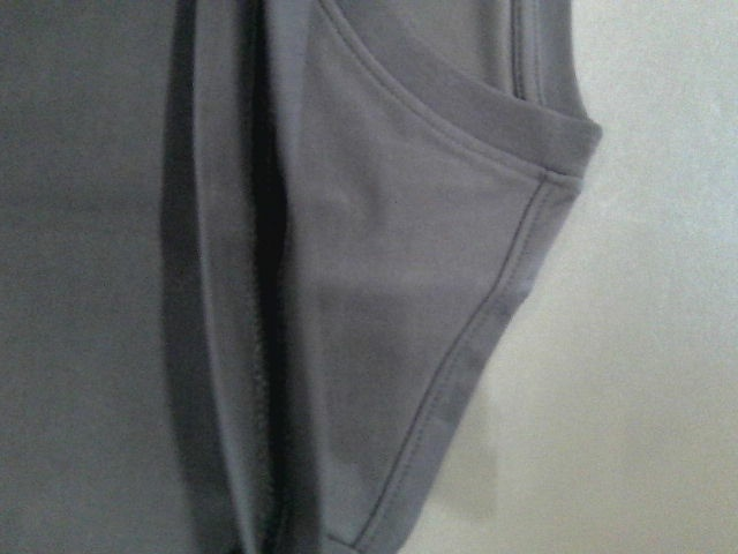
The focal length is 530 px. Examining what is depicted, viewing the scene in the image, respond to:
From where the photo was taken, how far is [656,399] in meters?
0.193

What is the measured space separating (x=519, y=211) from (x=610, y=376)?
0.221 ft

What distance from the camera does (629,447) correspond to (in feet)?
0.621

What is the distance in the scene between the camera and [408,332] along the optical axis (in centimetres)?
16.2

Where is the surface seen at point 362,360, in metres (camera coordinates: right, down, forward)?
(-0.002, 0.025, 0.158)

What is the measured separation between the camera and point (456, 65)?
16.6 cm

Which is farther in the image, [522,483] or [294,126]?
[522,483]

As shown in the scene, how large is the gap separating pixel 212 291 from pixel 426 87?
0.088 metres

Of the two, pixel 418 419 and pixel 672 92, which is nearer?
pixel 418 419

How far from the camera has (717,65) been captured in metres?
0.201

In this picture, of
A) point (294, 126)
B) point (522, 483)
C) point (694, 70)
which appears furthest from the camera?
point (694, 70)

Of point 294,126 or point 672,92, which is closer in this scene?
point 294,126

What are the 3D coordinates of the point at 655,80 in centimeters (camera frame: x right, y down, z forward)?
(10.3, -7.0, 19.1)

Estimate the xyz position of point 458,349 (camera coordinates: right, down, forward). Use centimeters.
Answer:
(2.8, 2.3, 16.9)

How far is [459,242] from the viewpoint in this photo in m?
0.168

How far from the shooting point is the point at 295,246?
0.151 m

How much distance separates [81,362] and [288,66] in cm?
9.8

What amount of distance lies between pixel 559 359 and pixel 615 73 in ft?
0.332

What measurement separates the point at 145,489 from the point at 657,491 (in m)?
0.174

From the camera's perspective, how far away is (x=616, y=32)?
185mm

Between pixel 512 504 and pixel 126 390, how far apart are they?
0.125 metres

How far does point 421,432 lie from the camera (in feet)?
0.538

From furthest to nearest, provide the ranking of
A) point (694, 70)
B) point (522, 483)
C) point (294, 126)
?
1. point (694, 70)
2. point (522, 483)
3. point (294, 126)
